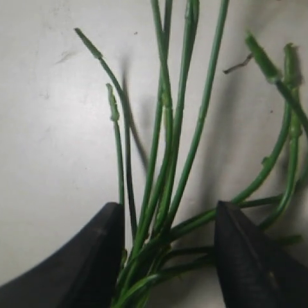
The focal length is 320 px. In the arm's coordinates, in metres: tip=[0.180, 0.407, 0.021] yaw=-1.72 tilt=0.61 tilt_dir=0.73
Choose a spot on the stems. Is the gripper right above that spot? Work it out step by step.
Stems: pixel (155, 135)
Spot straight below the gripper: (198, 211)
Offset right in the picture ~ -0.022 m
Offset up in the picture ~ 0.035 m
Picture right, in the arm's axes = (cos(yaw), sin(yaw)) = (cos(-1.72), sin(-1.72)) = (-0.149, -0.989)
Picture up, in the arm's axes = (-sin(yaw), cos(yaw)) = (0.989, -0.149)
Move = offset right * picture right + offset up * picture up = -0.022 * (-0.149, -0.989) + 0.035 * (0.989, -0.149) = (0.038, 0.017) m
Goal = tip + move = (0.180, 0.407) + (0.038, 0.017) = (0.218, 0.424) m
Length of the move = sqrt(0.038**2 + 0.017**2) = 0.042 m
Lined up (within 0.02 m)? 0.042 >= 0.02, so no
